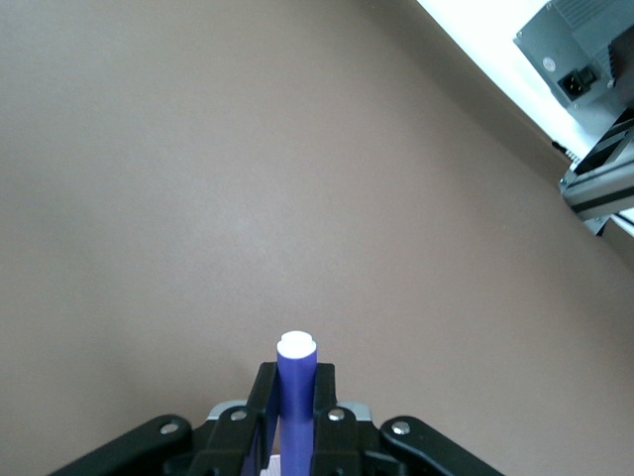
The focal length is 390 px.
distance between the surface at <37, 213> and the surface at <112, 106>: 4 in
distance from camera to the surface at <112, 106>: 14 in
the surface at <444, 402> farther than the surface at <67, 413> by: 2 in
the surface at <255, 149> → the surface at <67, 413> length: 11 in
